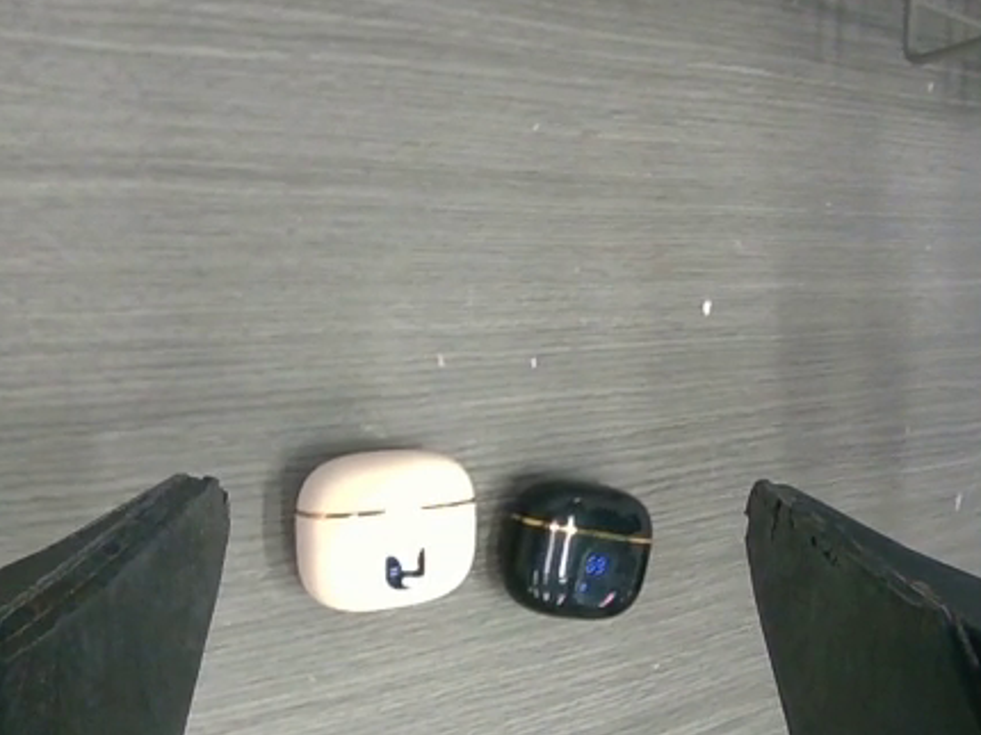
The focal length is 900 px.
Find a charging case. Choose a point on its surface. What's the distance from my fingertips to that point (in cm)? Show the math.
Where the fingertips would meet: at (486, 503), depth ≈ 14.9 cm
Charging case: at (384, 519), depth ≈ 24.6 cm
Ahead = object depth − fingertip depth = 24.6 − 14.9 = 9.7 cm
Right of the fingertips ≈ -3.0 cm
Down from the fingertips ≈ 1.6 cm
Straight-line distance = √(ahead² + right² + down²) = √(9.7² + (-3.0)² + 1.6²) = 10.3 cm
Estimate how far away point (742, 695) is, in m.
0.354
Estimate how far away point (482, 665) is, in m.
0.291
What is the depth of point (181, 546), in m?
0.128
